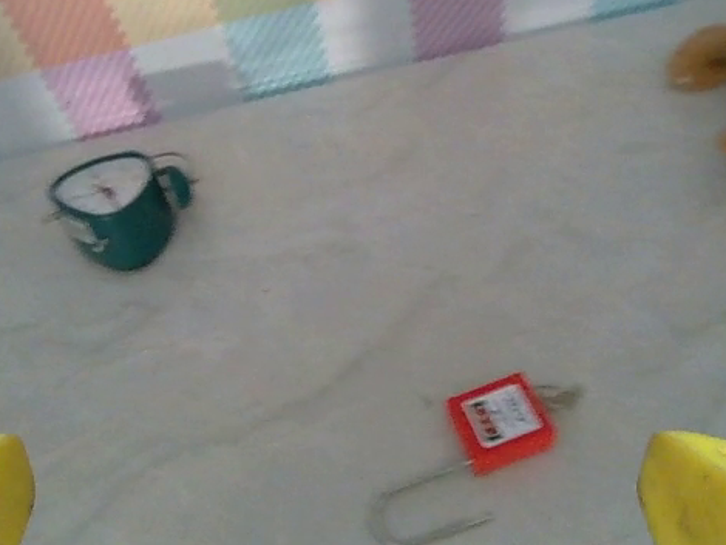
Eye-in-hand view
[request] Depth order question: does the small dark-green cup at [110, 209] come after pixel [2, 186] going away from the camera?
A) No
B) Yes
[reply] A) No
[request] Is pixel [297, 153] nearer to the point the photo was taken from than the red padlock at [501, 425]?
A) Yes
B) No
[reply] B) No
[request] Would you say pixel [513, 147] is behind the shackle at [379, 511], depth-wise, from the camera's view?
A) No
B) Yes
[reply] B) Yes
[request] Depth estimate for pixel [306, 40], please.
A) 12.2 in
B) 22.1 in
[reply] B) 22.1 in
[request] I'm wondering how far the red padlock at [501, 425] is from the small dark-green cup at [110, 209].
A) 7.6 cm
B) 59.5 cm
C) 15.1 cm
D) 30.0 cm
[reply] D) 30.0 cm
